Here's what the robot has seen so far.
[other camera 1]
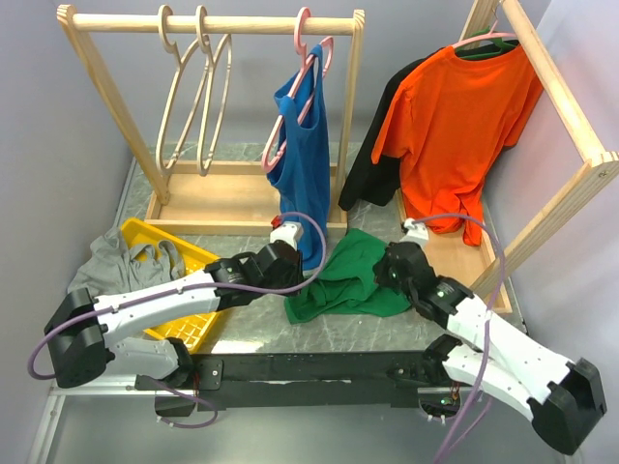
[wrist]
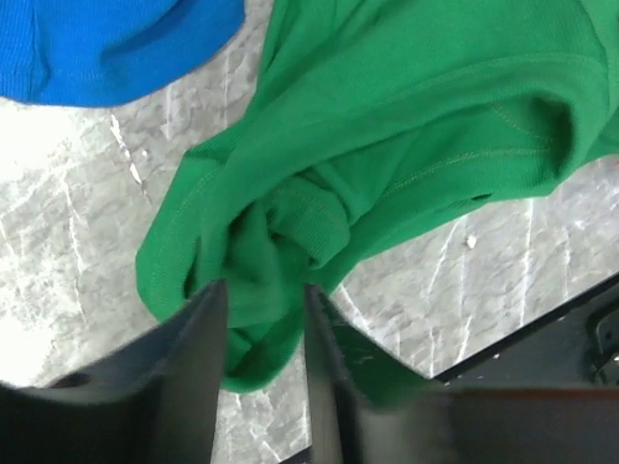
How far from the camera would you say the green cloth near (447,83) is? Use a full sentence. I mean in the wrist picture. In camera coordinates, the green cloth near (447,83) has a depth of 21.0 cm.
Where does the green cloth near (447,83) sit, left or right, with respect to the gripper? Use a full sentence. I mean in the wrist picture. To bring the tool in line with the green cloth near (447,83), nudge it right.
